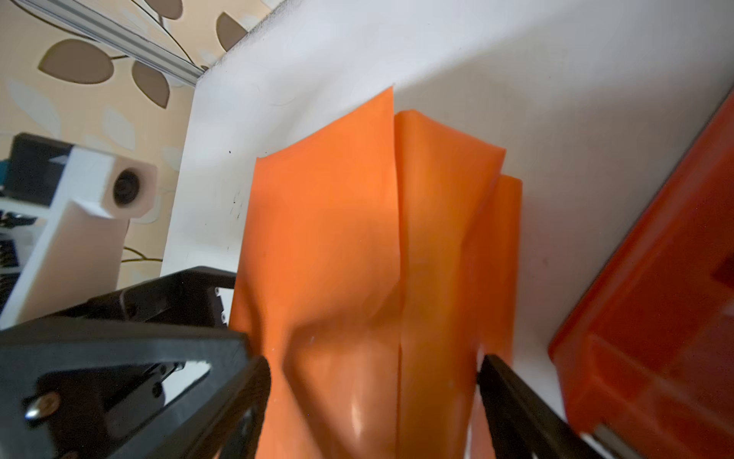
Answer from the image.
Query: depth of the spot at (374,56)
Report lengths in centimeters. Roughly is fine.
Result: 21
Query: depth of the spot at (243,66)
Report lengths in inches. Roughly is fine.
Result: 16
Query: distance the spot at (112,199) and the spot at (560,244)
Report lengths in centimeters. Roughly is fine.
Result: 24
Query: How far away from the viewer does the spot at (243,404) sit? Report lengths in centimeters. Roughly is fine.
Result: 8
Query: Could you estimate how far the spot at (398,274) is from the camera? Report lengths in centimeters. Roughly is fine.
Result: 9
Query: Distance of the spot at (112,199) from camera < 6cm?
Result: No
